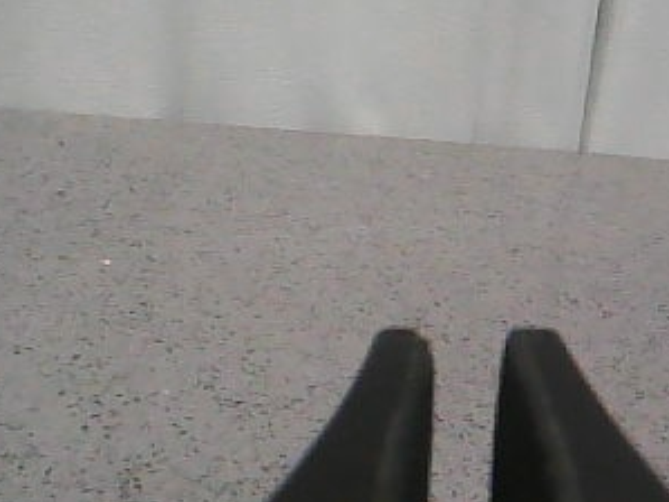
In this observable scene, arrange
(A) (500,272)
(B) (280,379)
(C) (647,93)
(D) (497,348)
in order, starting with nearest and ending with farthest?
(B) (280,379) < (D) (497,348) < (A) (500,272) < (C) (647,93)

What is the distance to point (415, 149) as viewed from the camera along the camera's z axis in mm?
651

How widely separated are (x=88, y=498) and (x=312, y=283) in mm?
160

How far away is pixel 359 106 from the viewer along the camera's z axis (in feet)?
2.199

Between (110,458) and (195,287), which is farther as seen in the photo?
(195,287)

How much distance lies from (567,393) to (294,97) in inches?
22.95

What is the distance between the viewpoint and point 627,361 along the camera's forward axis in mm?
447

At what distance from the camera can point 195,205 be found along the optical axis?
537mm

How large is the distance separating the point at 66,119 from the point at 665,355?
346mm

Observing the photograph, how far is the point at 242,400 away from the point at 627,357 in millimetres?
161

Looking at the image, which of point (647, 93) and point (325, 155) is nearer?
point (325, 155)

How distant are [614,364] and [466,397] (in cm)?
7.3

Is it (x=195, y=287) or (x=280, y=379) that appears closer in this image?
(x=280, y=379)

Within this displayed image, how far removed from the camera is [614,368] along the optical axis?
1.443ft

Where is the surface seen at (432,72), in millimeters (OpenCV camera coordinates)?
(59, -108, 664)

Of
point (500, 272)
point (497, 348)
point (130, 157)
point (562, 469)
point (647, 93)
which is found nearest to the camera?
point (562, 469)

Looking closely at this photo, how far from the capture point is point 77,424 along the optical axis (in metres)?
0.371

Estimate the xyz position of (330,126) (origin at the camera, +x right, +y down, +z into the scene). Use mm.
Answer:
(-3, -75, 676)

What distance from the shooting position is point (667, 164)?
689 mm

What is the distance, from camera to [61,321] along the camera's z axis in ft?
1.397

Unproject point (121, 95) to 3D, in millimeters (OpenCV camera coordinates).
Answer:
(-121, -89, 643)

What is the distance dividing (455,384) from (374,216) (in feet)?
0.496

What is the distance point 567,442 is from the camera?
0.090m
